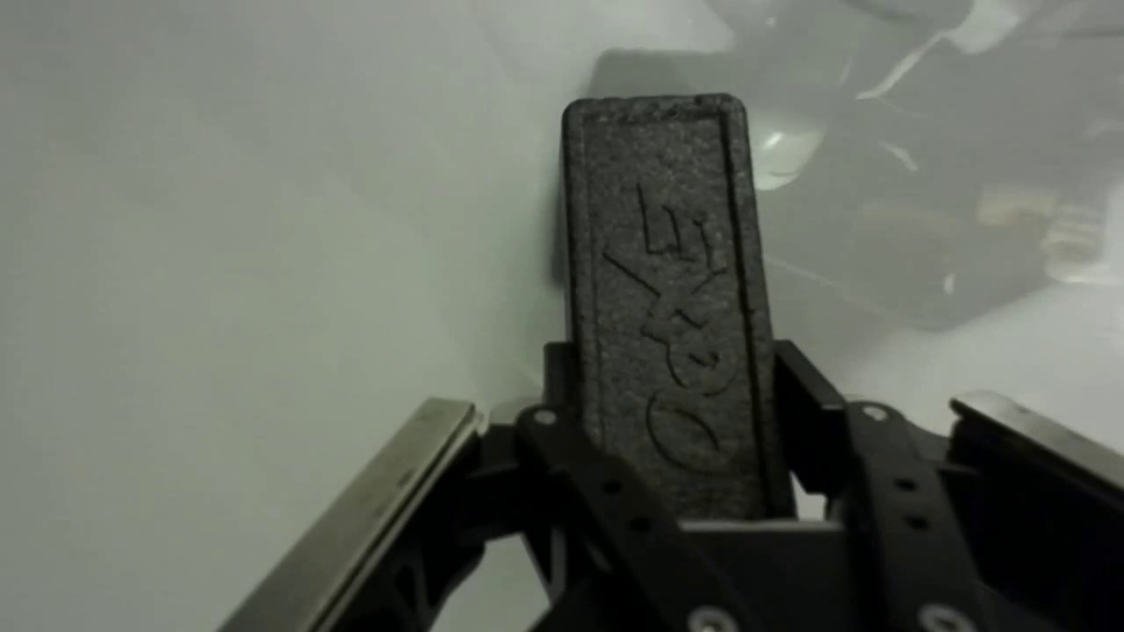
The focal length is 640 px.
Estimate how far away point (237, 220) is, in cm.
23.6
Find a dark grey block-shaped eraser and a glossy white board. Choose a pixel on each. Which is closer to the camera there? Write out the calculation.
Dark grey block-shaped eraser: at (668, 262), depth ≈ 15.5 cm
Glossy white board: at (263, 262), depth ≈ 23.6 cm
Comparison: 15.5 < 23.6
Closer: dark grey block-shaped eraser
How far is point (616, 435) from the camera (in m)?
0.146
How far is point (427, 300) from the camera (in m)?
0.233
